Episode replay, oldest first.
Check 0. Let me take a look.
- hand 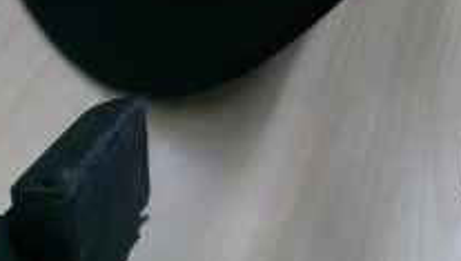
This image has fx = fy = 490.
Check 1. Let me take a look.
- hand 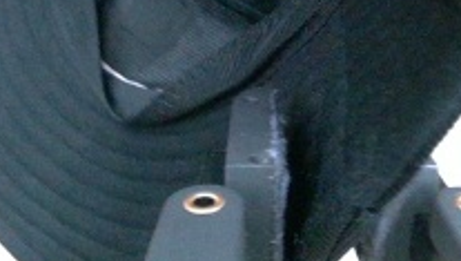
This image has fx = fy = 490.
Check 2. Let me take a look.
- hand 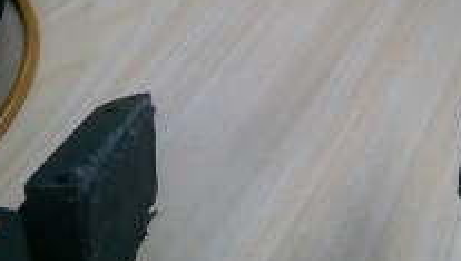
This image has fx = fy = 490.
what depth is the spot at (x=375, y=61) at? Around 191 mm.
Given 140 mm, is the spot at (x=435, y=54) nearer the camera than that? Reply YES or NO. NO
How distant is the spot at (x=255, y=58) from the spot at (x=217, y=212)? Roughly 67 mm.
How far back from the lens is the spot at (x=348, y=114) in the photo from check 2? Close to 178 mm.
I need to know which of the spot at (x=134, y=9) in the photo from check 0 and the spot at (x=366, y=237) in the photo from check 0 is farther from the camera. The farther one is the spot at (x=134, y=9) in the photo from check 0.
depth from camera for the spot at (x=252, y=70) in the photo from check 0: Maybe 224 mm.
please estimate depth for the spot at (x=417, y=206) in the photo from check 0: Close to 188 mm.
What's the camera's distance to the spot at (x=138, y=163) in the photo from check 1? That's 203 mm.
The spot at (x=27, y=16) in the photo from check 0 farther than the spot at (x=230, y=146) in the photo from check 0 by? The gap is 45 mm.
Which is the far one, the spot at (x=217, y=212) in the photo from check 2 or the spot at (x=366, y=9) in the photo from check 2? The spot at (x=366, y=9) in the photo from check 2 is more distant.
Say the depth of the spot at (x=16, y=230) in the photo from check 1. 198 mm from the camera.
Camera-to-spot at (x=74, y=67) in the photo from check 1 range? That's 224 mm.
